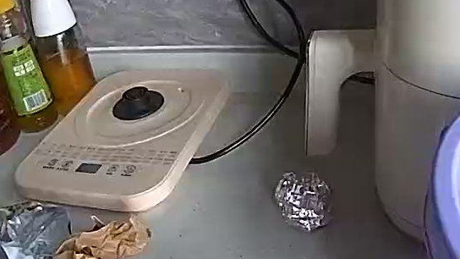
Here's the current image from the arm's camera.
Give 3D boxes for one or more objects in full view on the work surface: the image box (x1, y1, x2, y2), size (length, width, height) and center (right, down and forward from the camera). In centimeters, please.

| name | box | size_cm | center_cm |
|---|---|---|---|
| crumpled foil ball | [274, 172, 331, 232] | [3.6, 3.0, 3.8] | [5.7, 5.7, 39.6] |

